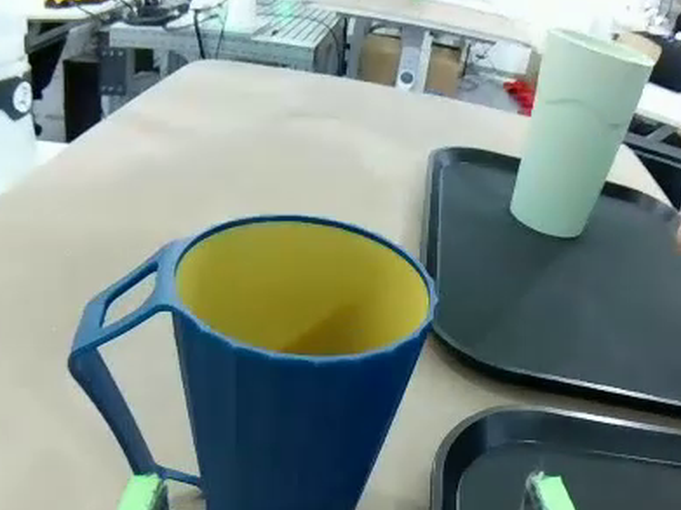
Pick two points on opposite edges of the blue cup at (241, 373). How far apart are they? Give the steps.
Actual span ≈ 10.0 cm
Endpoints: (85, 309), (386, 432)
Span in pixels = √((386 − 85)² + (432 − 309)²) = 325 px
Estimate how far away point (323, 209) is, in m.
0.478
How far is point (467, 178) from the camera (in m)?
0.567
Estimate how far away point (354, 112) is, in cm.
68.0
